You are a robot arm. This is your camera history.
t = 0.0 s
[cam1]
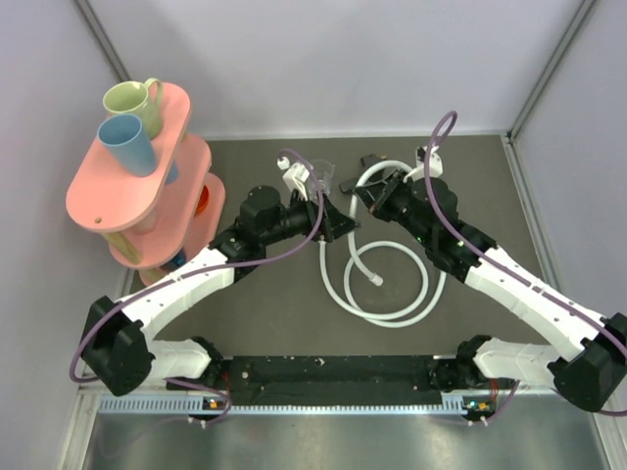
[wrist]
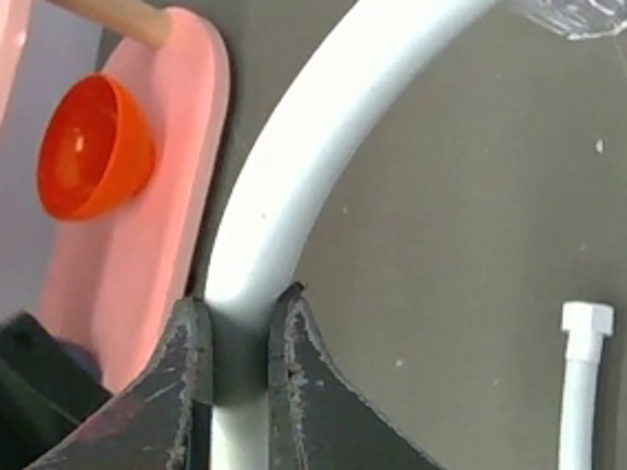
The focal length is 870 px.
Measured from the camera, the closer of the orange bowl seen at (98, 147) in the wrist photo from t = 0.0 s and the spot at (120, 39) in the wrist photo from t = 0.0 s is the orange bowl seen at (98, 147) in the wrist photo from t = 0.0 s.
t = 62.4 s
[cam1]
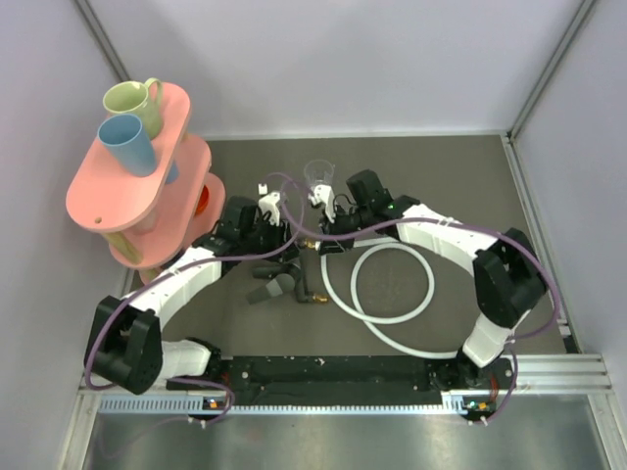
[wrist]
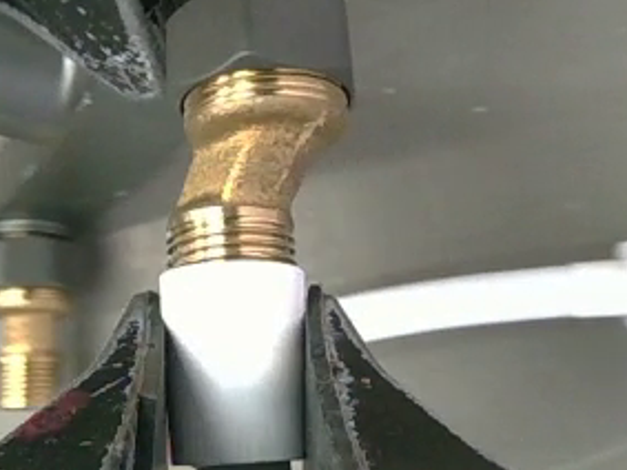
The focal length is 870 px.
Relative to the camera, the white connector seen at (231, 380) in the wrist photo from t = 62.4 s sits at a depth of 0.126 meters.
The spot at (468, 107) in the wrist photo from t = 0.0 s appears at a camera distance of 0.501 meters.
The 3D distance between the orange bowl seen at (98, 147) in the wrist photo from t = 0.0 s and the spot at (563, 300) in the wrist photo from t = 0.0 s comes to 0.378 meters.
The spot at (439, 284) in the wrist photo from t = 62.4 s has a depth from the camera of 0.248 meters.
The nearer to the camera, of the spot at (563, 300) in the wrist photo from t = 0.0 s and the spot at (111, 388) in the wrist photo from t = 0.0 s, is the spot at (563, 300) in the wrist photo from t = 0.0 s.
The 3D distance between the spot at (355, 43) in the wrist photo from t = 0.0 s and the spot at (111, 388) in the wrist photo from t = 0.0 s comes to 0.550 meters.
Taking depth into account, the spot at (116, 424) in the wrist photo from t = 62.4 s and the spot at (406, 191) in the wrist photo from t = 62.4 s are 0.177 meters apart.
